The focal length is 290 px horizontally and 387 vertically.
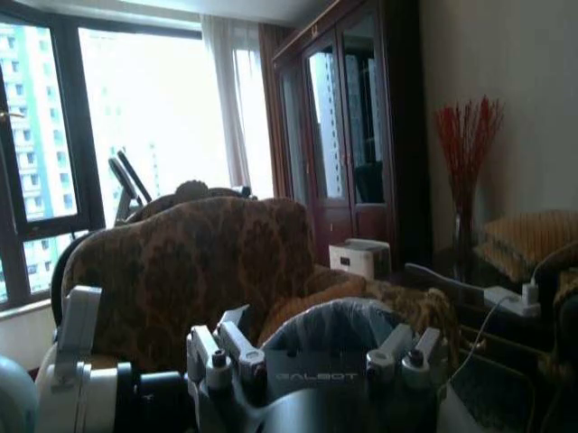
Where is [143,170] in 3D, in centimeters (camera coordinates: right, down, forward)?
(-158.3, -40.2, 311.0)

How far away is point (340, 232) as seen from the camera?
261.8 cm

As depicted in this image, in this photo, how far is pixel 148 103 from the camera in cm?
313.0

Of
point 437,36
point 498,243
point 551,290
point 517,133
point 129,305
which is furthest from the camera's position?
point 437,36

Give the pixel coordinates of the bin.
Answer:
[335,323]

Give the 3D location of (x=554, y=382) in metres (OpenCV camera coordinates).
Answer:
(0.900, 0.418, 1.003)

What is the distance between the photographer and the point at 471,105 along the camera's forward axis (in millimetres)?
1932

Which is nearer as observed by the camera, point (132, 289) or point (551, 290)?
point (132, 289)

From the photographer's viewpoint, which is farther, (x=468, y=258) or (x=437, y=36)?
(x=437, y=36)

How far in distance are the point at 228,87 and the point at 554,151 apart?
114.58 inches

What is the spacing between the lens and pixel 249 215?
1.276m

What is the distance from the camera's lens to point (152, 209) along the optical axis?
1.240 meters

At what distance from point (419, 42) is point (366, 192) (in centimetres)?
92.6

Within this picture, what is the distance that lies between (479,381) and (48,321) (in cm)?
328.1

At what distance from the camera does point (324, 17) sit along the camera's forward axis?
8.165ft

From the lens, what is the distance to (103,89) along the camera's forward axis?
2937mm

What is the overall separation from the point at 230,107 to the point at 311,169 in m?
1.161

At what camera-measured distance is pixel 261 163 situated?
11.754 feet
